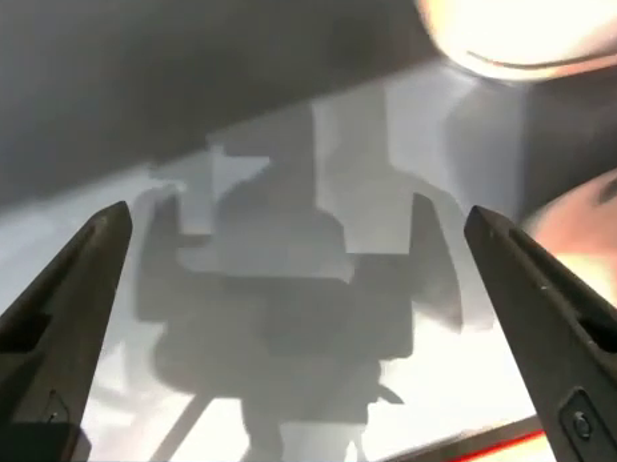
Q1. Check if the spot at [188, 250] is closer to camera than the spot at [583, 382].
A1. No.

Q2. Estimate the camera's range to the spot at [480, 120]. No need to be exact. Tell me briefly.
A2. 0.18 metres from the camera.

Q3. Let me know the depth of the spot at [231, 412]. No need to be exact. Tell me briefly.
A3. Around 0.16 metres.

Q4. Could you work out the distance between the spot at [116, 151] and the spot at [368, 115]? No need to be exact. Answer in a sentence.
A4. It comes to 0.10 metres.

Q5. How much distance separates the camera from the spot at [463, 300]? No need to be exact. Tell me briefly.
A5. Roughly 0.16 metres.

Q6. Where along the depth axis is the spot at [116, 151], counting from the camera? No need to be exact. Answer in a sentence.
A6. The depth is 0.17 metres.

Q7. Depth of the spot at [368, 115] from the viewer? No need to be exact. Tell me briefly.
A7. 0.18 metres, roughly.

